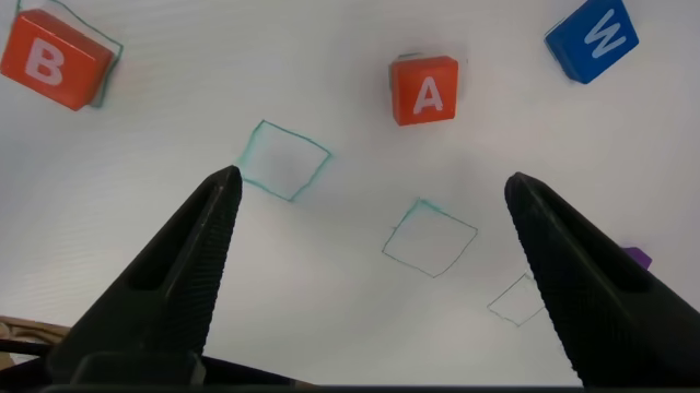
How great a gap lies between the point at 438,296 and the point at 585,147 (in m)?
0.147

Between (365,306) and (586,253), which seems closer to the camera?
(586,253)

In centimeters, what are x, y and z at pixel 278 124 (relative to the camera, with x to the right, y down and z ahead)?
(-3.5, -3.8, 19.0)

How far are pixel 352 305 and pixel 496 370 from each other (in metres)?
0.189

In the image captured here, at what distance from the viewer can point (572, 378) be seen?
379 mm

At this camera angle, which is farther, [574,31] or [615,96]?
[615,96]

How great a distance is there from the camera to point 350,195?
219mm

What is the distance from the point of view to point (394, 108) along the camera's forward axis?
0.185 metres

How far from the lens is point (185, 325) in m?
0.080

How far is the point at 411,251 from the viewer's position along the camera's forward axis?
9.82 inches

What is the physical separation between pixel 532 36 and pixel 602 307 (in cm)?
15.5

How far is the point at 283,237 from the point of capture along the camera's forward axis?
0.230 m

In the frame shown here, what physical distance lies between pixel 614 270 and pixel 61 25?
21.7cm

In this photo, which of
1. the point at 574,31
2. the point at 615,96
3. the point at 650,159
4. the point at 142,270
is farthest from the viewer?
the point at 650,159

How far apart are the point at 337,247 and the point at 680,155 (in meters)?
0.236

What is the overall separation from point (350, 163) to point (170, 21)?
113 millimetres

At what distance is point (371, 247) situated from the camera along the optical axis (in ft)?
0.797

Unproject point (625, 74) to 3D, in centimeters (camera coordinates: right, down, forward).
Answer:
(15.9, -6.8, 19.7)

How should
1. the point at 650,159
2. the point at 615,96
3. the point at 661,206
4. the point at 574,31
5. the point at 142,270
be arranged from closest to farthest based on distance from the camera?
the point at 142,270 → the point at 574,31 → the point at 615,96 → the point at 650,159 → the point at 661,206

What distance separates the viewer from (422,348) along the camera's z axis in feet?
1.031

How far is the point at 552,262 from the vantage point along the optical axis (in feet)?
0.307

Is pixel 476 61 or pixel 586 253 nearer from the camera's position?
pixel 586 253

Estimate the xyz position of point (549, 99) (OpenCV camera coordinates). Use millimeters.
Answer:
(117, -54, 200)
